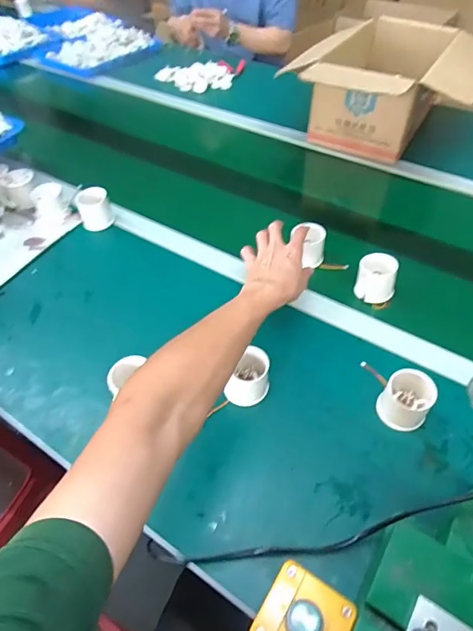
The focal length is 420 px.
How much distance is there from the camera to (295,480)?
1.534 feet

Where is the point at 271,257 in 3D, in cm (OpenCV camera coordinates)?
(4.7, -7.6, 56.1)

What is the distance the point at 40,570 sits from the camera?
20.5 cm

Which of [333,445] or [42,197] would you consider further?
[42,197]

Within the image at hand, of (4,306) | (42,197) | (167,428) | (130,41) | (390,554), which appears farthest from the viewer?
(130,41)

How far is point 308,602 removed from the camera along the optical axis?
0.34 metres

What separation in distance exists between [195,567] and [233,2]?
1499mm

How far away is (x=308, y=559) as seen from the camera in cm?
42.3

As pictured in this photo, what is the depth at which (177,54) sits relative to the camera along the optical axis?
1231 millimetres

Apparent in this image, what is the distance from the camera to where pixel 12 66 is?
1.16 m

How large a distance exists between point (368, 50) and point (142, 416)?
1.06 meters

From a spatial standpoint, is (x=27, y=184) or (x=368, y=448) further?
(x=27, y=184)

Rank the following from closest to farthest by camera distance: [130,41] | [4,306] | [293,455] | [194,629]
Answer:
[293,455] → [194,629] → [4,306] → [130,41]

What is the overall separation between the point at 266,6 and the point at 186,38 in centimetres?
26.1

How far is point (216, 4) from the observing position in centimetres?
132.1

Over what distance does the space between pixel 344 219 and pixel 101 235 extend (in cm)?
56.1

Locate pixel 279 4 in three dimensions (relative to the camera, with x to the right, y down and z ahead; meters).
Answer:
(0.129, -0.940, 1.279)

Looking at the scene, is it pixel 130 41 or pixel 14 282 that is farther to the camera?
pixel 130 41

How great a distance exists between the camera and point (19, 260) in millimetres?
673

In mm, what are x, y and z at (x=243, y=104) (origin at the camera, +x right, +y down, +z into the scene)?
(19, -548, 1098)

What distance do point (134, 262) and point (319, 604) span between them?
529mm

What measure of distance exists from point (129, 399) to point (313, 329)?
311 millimetres

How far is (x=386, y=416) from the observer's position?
19.78 inches
